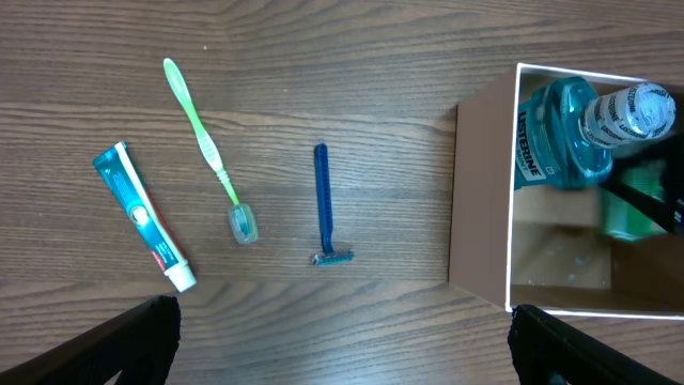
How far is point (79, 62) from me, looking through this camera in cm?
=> 31.8 centimeters
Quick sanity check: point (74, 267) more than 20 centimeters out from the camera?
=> yes
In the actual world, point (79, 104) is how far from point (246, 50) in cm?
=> 16.0 centimeters
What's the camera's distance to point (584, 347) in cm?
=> 6.8 centimeters
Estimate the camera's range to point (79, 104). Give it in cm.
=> 31.6 centimeters
